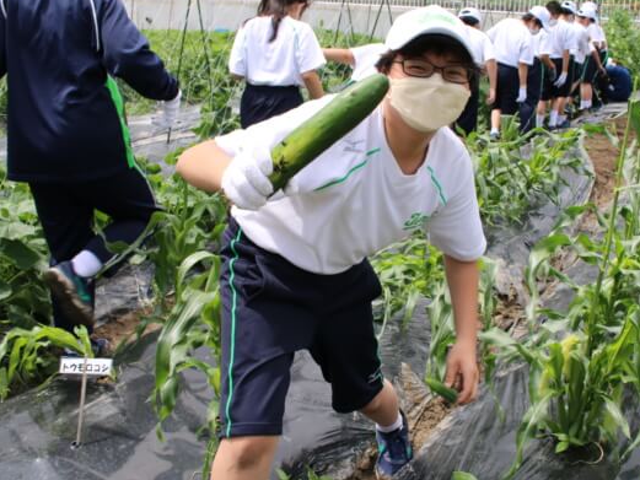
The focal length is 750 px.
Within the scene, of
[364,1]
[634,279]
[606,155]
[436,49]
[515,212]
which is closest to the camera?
[436,49]

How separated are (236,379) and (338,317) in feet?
1.11

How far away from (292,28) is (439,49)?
3.11m

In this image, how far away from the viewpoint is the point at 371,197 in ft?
5.85

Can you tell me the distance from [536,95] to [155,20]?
12351 millimetres

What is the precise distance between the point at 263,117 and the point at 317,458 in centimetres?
283

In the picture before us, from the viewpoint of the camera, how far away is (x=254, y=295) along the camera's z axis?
183 cm

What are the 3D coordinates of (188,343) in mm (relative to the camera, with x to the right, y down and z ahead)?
(-411, 323, 2379)

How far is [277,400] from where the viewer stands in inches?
69.5

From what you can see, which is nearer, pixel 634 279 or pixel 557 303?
pixel 634 279

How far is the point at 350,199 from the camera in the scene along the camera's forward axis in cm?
176

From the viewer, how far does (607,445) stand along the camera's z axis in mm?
2456

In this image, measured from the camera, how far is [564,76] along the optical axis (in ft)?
29.9

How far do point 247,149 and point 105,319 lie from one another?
2.15 meters

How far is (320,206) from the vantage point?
1.76 metres

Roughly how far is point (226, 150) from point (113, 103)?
1.24 metres

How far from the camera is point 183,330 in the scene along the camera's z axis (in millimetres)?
2328

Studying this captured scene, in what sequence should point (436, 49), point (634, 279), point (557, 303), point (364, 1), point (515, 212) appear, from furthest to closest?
point (364, 1) → point (515, 212) → point (557, 303) → point (634, 279) → point (436, 49)

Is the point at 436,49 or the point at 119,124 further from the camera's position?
the point at 119,124

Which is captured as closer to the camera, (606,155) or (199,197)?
(199,197)

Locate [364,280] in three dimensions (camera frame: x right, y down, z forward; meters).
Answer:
(0.12, 0.11, 2.03)

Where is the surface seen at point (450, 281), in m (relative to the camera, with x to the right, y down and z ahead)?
(0.36, 0.12, 2.09)

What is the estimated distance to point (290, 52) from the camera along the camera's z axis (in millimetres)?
4661
